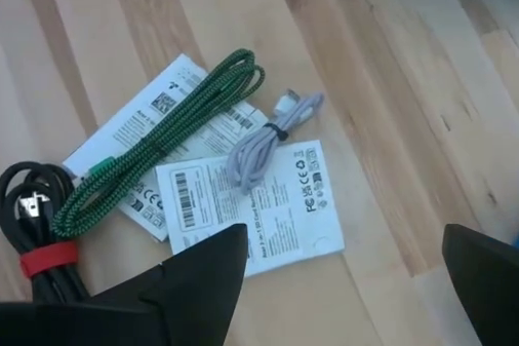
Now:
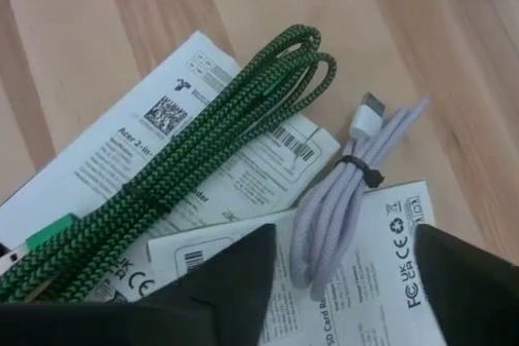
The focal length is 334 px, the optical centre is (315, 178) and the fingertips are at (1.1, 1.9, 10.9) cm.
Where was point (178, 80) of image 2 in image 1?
[171, 82]
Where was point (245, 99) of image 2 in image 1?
[209, 92]
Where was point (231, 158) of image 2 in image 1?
[202, 127]
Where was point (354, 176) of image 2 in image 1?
[270, 133]
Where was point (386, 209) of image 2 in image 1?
[293, 155]
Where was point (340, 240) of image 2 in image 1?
[260, 166]
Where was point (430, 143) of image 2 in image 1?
[333, 121]
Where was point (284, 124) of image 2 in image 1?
[234, 107]
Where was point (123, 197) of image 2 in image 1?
[141, 144]
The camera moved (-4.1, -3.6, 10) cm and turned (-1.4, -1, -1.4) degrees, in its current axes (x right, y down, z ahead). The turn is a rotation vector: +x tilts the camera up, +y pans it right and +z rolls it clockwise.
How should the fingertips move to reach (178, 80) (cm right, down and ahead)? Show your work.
Same point in image 1: (171, 82)
Lens distortion: small, but the point shifts too little to triangulate reliably
Estimated depth ~ 14.3 cm
Right of the camera = (x - centre x) * depth / focal length = (178 - 315) * 14.3 / 334 = -5.9 cm
Down from the camera = (y - centre y) * depth / focal length = (80 - 178) * 14.3 / 334 = -4.2 cm
Offset = (right, down, depth) - fingertips = (-5.9, -4.2, 14.3) - (1.1, 1.9, 10.9) = (-7.0, -6.1, 3.4) cm
Between the fingers? no
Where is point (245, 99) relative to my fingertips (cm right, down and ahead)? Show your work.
Same point in image 1: (209, 92)
Lens distortion: small
With the camera's turn undone = (209, 92) rotated by (1.4, 1, 1.4) degrees = (217, 81)
Parallax in x = 217 - 245 = -28 px
Pixels from centre = 217 - 315 = -98 px
Depth = (focal length * move right - pixels from centre * move ahead) / parallax = (334 * (-4.1) - (-98) * 10) / (-28) = (-1369.4 - (-980)) / (-28) = -389.4 / (-28) = 13.9 cm
Right of the camera = (x - centre x) * depth / focal length = (245 - 315) * 13.9 / 334 = -2.9 cm
Down from the camera = (y - centre y) * depth / focal length = (99 - 178) * 13.9 / 334 = -3.3 cm
Offset = (right, down, depth) - fingertips = (-2.9, -3.3, 13.9) - (1.1, 1.9, 10.9) = (-4.0, -5.2, 3.0) cm
Between the fingers? no
